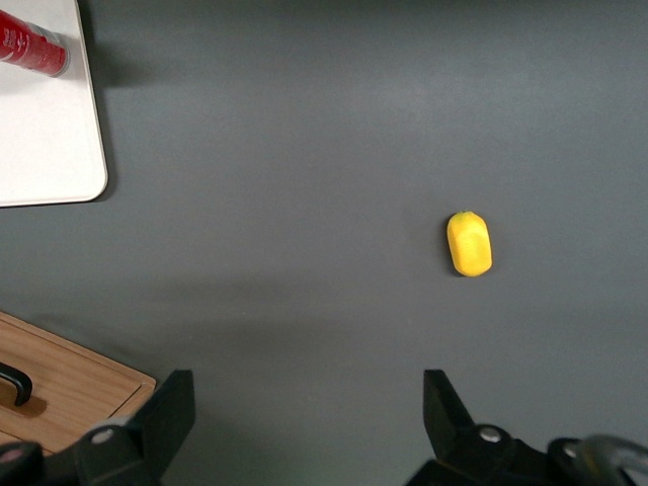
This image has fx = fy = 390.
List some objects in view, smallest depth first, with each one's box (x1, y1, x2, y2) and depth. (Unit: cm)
1. red can: [0, 10, 69, 77]; 40.5 cm
2. yellow mango: [448, 212, 492, 276]; 46.1 cm
3. wooden drawer box: [0, 313, 155, 453]; 48.1 cm
4. white board: [0, 0, 107, 207]; 49.9 cm

